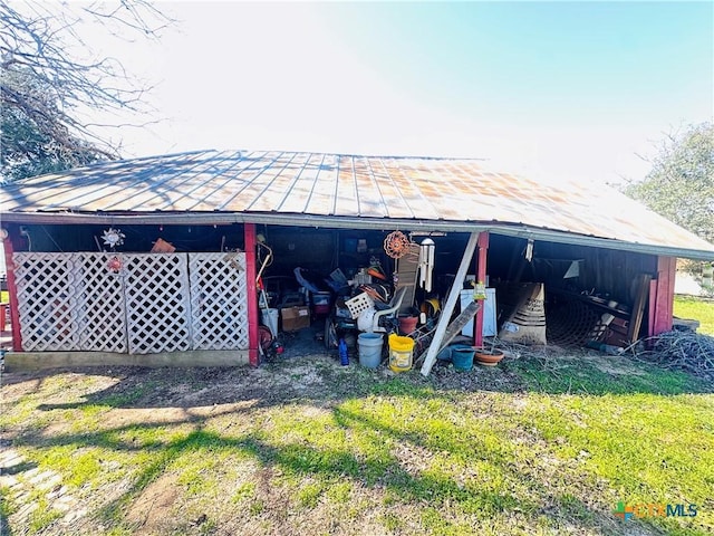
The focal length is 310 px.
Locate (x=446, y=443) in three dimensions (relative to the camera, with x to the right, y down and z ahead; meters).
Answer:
(0.80, 1.57, 2.77)

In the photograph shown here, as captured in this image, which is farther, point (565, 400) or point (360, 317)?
point (360, 317)

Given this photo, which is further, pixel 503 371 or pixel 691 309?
pixel 691 309

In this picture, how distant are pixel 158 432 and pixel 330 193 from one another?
3.64 meters

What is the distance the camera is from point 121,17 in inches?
261

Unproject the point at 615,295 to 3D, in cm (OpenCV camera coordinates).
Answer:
(483, 51, 580)

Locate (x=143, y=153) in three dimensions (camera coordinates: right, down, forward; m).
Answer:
(-6.74, -3.61, 9.77)

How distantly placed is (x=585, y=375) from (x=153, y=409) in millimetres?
5433

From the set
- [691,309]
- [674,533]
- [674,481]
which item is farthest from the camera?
[691,309]

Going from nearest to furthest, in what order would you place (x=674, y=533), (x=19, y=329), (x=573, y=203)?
(x=674, y=533), (x=19, y=329), (x=573, y=203)

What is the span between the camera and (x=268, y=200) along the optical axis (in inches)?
171

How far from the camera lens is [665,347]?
16.3 feet

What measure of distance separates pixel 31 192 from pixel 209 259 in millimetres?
2990

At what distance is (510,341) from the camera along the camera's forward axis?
5383mm

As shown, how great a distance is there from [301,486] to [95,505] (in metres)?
1.41

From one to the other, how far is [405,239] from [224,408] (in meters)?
3.23

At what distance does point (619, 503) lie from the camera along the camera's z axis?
2.18 m

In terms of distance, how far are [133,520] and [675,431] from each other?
184 inches

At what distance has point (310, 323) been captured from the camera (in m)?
6.07

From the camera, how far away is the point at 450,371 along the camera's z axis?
4.28m

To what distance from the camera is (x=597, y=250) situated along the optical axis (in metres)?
6.10

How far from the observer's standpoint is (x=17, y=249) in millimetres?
4238

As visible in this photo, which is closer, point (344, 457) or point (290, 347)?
point (344, 457)
